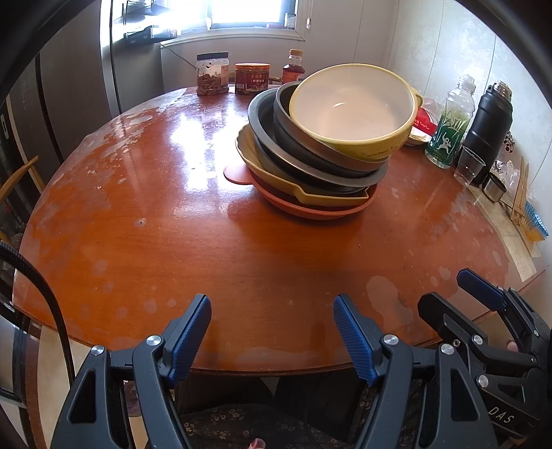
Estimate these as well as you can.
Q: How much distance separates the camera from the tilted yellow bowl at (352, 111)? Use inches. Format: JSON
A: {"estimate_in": 6.4}
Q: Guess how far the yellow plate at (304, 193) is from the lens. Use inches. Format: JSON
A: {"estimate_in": 6.2}
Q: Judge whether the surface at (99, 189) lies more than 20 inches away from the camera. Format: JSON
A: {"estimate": false}
